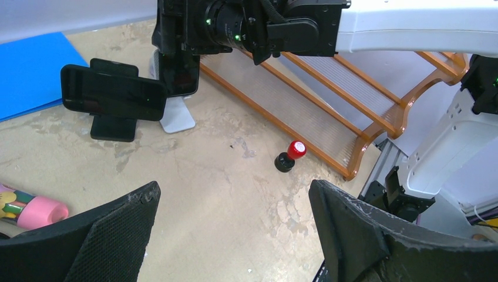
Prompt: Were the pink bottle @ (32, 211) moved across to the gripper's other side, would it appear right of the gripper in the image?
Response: yes

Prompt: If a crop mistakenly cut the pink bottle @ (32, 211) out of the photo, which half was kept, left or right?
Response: right

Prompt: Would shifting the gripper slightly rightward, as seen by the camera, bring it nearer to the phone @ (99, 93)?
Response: no

